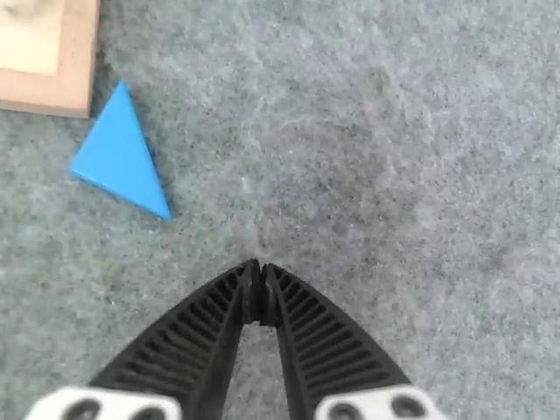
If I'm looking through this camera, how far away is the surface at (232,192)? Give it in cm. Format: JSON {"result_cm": 15.1}
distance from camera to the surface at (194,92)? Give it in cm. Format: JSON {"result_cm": 15.1}
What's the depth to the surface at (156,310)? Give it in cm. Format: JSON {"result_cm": 13.7}
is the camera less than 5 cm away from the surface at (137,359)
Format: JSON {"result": false}
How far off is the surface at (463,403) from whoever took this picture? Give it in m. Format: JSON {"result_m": 0.173}
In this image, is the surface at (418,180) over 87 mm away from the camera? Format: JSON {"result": true}
